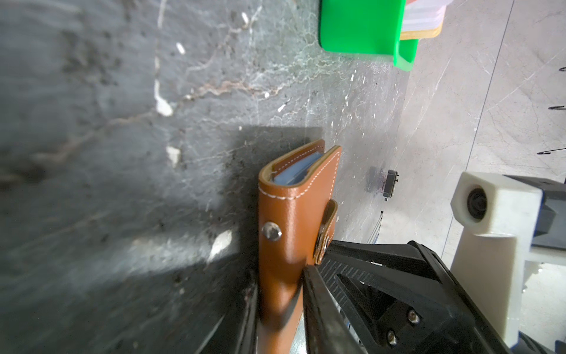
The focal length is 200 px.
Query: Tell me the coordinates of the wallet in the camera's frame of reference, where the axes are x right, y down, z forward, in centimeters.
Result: (0.5, 1.2, 6.9)
